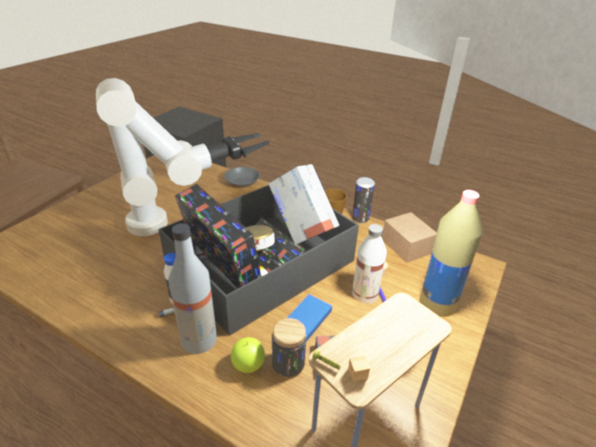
From this vantage point, how far off is the box near 408,237? Answer in inches. Number only.

45.0

From this vantage point, how far off is the cube near 358,368? Answer in inches. Number only.

24.1

From this vantage point, how far off is the bottle near 369,266? Answer in inches. Number only.

38.3

From this vantage point, how far off is the surface at 270,255? Answer in inches. Number only.

43.1

